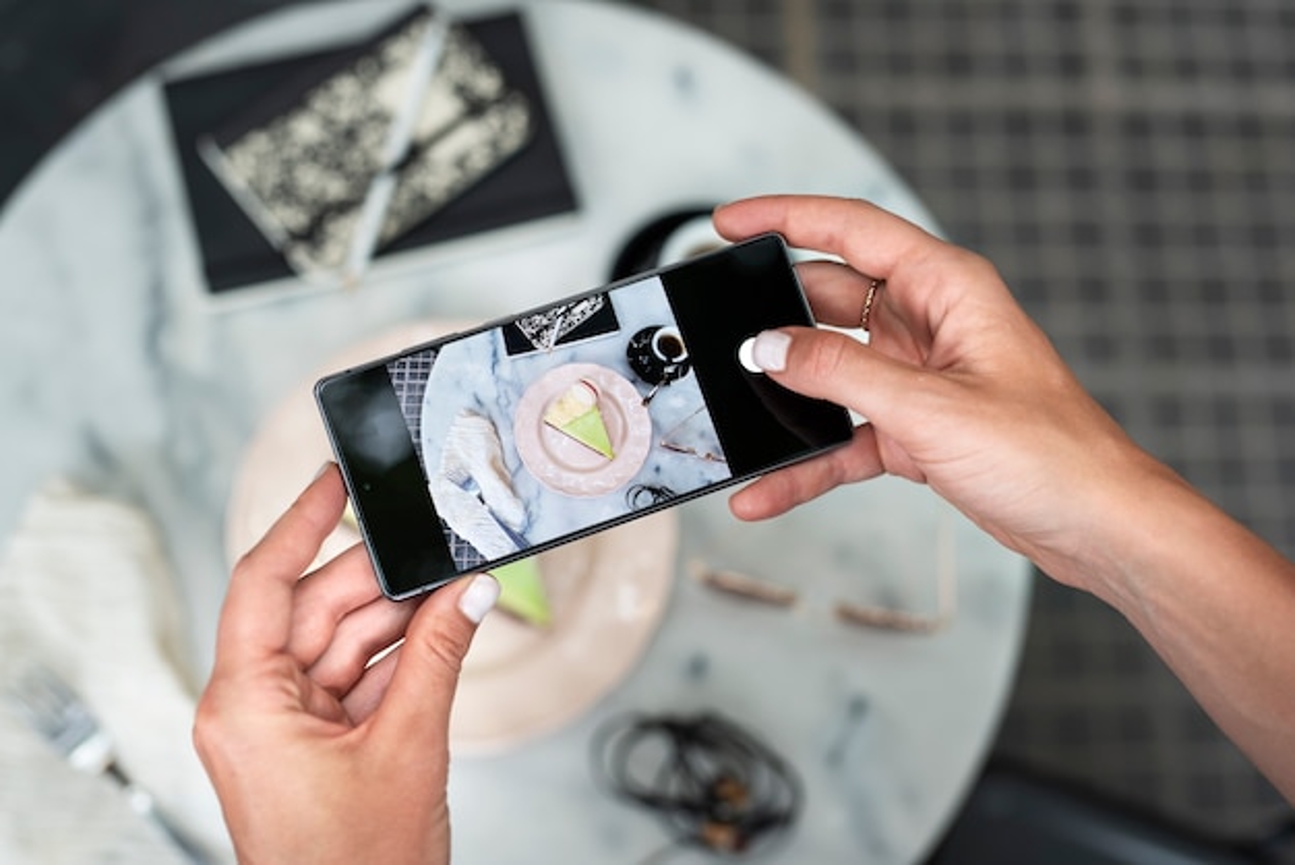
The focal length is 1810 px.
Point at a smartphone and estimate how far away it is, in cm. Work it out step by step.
Location: (571, 416)
Edge pixels: (348, 491), (811, 321)
Span in the image = √((811 − 348)² + (491 − 321)²) = 493 px
Actual span ≈ 16.0 cm
Depth = focal length × actual span / span in the image = 1810 × 16.0 / 493 = 58.7 cm
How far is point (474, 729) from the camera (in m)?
0.634
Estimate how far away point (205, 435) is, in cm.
68.0
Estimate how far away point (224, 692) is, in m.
0.569
